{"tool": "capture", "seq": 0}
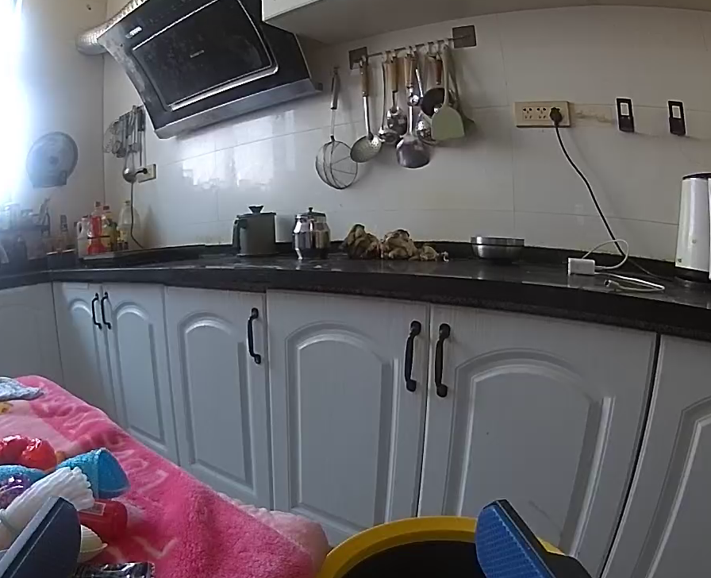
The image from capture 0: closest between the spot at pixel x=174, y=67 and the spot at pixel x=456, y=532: the spot at pixel x=456, y=532
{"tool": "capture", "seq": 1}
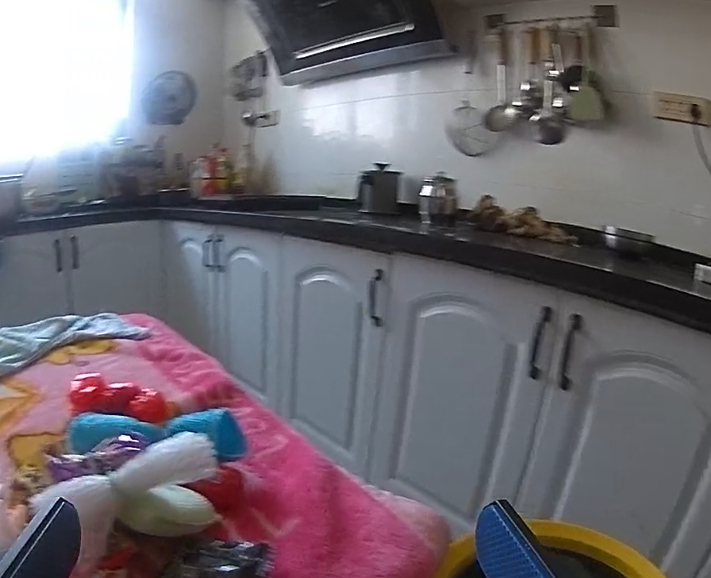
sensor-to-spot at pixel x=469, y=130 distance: 145 centimeters
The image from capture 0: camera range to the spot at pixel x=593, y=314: 67 centimeters
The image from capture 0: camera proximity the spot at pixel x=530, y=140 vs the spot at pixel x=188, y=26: the spot at pixel x=530, y=140
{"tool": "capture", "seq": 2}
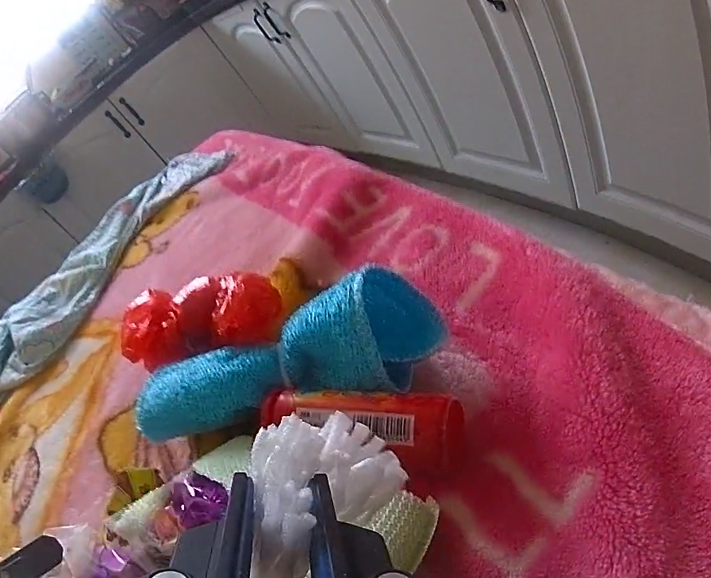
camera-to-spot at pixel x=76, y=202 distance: 144 centimeters
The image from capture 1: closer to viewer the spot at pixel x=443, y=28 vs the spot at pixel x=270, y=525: the spot at pixel x=270, y=525
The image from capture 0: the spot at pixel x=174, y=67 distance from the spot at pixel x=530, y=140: 136 centimeters
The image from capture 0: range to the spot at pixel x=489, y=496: 80 centimeters
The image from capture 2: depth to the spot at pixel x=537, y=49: 70 centimeters
